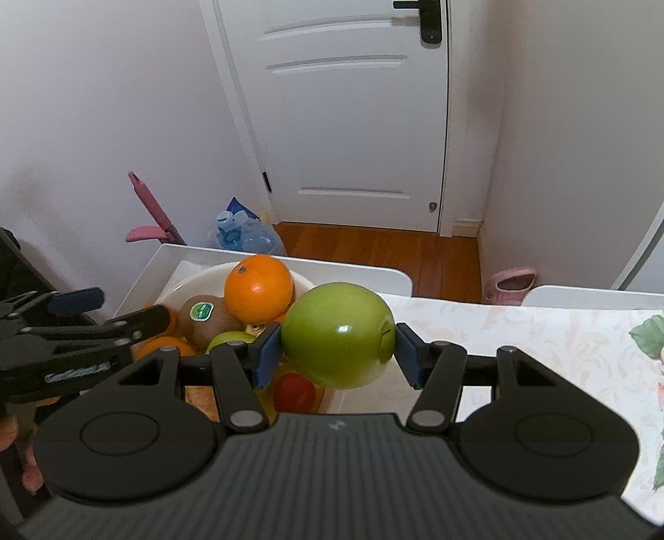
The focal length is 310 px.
Given the red fruit and the green apple at (337, 330), return the one farther from the camera. The red fruit.
Could you tell me whether the green apple at (337, 330) would fit into a gap 1.9 cm wide? Yes or no? No.
Camera distance of the kiwi, in centimeters? 23.2 cm.
